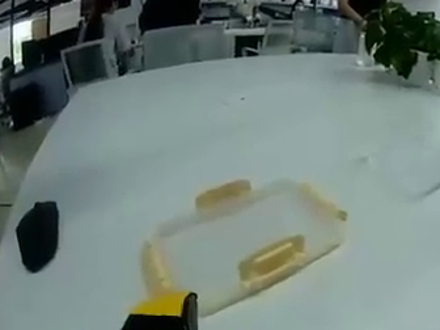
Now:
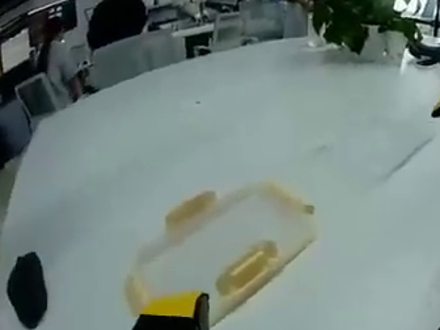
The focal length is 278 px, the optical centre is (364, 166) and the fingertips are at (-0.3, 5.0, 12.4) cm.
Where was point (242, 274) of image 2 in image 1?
[266, 262]
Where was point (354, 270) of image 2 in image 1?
[377, 279]
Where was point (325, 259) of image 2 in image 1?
[350, 264]
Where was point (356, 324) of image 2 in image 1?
out of view
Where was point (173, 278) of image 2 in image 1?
[193, 254]
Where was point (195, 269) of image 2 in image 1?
[218, 249]
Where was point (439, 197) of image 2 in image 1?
out of view
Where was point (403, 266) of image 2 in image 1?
[427, 283]
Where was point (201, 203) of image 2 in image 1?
[233, 190]
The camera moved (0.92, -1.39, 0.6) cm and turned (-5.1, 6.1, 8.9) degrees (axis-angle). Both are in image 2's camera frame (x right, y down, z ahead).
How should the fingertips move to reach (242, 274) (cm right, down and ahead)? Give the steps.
Match in image 1: (266, 262)
Lens distortion: too large to triangulate
Depth by eye ≈ 19.3 cm
Right of the camera ≈ -9.6 cm
Down from the camera ≈ 8.5 cm
Offset = (right, down, depth) - fingertips = (-9.6, 8.5, 19.3) - (-0.3, 5.0, 12.4) = (-9.3, 3.5, 6.9) cm
Is that point where the fingertips would close? no
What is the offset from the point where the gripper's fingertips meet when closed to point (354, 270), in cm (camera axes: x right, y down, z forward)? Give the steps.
Match in image 1: (377, 279)
Lens distortion: small
Corrected for the turn = (377, 279) rotated by (5.1, -6.1, -8.9) degrees = (362, 250)
Shift in y = 250 - 270 = -20 px
Pixels from centre = 250 - 166 = 84 px
Depth = (focal length * move down - pixels from centre * move ahead) / shift = (278 * (-1.39) - 84 * 0.6) / (-20) = (-386.42 - 50.4) / (-20) = -436.82 / (-20) = 21.8 cm
Right of the camera ≈ -0.9 cm
Down from the camera ≈ 8.6 cm
Offset = (right, down, depth) - fingertips = (-0.9, 8.6, 21.8) - (-0.3, 5.0, 12.4) = (-0.6, 3.6, 9.4) cm
Is that point where the fingertips would close? no
